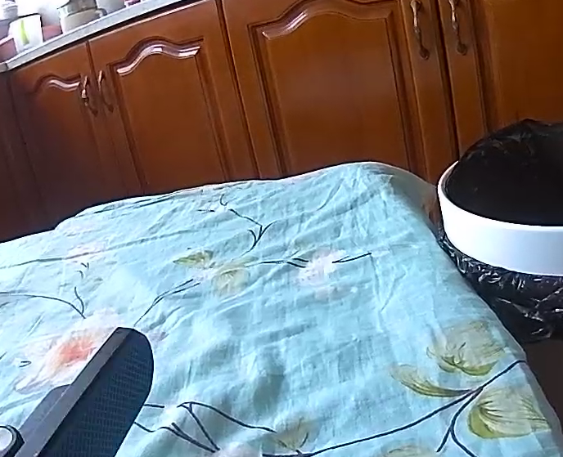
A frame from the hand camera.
- I need to know which is nearer the camera, the surface at 282,111 or the surface at 459,36.
- The surface at 459,36.
- Estimate depth: the surface at 491,168.
- 15.0 inches.
- How far away from the viewer does the surface at 29,11 sit?
- 80.1 inches.
- The surface at 562,137 is how far from the camera?
- 14.6 inches.
- How far away does the surface at 24,414 sit from the point where this was shot?
- 9.8 inches.
